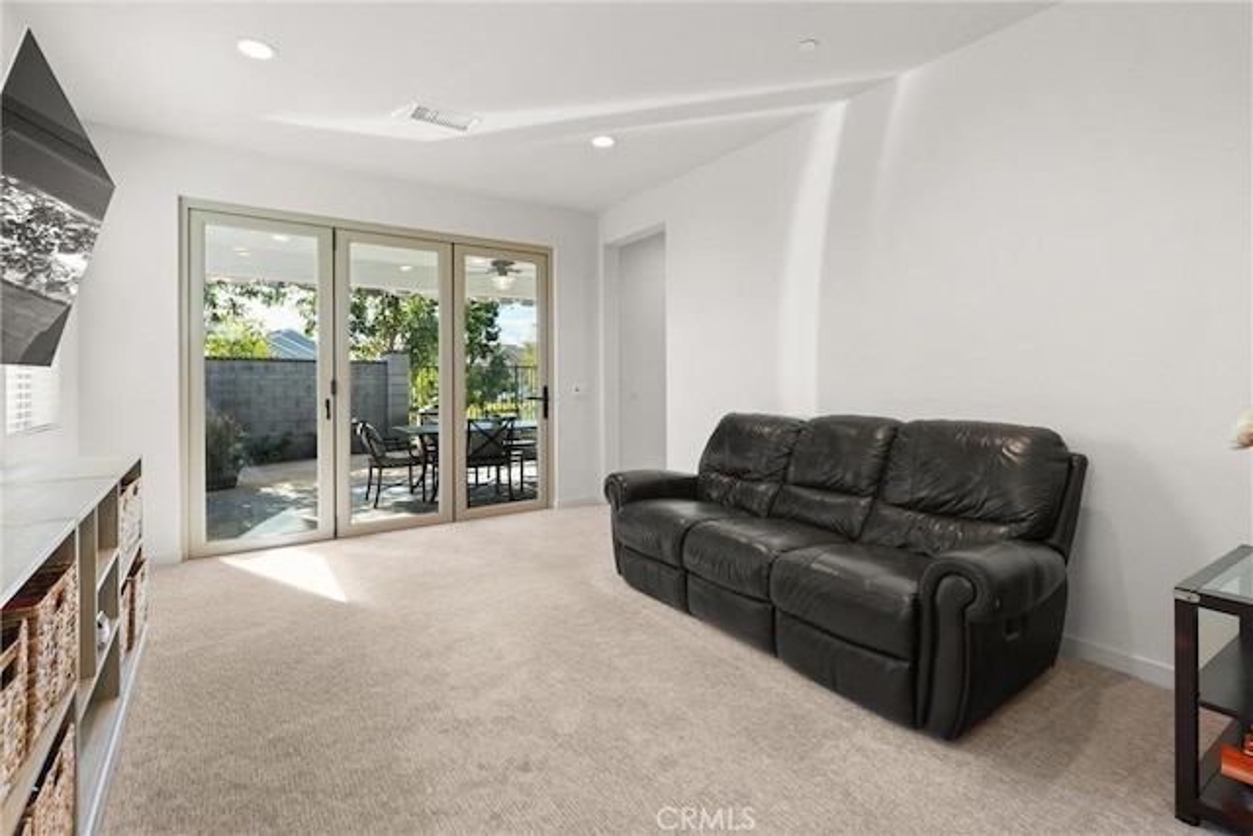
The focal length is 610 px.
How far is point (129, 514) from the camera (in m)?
2.31
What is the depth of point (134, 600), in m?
2.47
